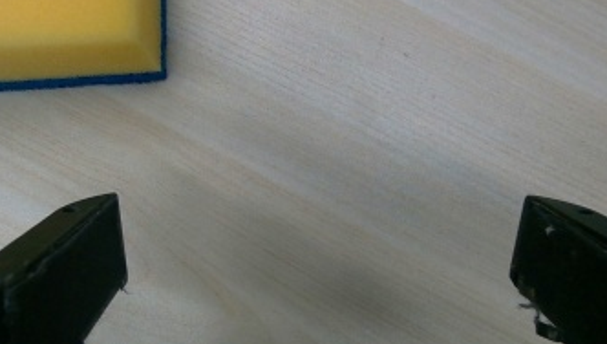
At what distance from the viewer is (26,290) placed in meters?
0.057

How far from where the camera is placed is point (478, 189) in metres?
0.145

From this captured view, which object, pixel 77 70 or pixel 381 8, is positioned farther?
pixel 381 8

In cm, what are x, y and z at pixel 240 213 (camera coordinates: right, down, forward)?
(-2.2, 1.4, 13.7)

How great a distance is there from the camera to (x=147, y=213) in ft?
0.440

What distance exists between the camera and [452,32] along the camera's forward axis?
153 millimetres

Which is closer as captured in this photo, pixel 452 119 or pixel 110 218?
pixel 110 218

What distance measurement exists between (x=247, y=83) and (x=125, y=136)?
4.7cm

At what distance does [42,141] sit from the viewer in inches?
5.30

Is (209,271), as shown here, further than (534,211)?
Yes

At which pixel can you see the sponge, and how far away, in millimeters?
(31, 21), 102 millimeters

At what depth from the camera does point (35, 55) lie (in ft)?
0.355

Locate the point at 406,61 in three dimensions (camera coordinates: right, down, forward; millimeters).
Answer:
(38, -41, 150)

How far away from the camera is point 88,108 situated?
13.7 centimetres

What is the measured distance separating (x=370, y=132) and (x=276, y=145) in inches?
1.33

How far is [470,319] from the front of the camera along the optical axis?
139 mm

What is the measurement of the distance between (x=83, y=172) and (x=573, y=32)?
0.188 metres

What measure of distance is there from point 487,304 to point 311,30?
11.6cm
